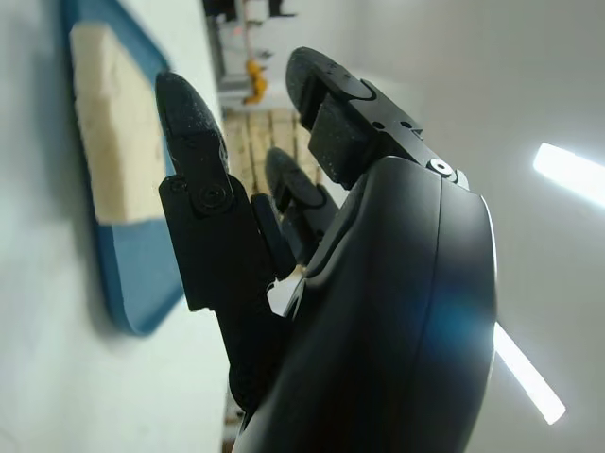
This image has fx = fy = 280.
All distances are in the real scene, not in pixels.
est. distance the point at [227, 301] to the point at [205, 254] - 1.3 cm
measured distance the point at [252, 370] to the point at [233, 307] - 1.5 cm
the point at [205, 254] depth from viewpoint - 7.4 cm
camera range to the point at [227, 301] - 7.1 cm
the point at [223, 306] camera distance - 7.1 cm
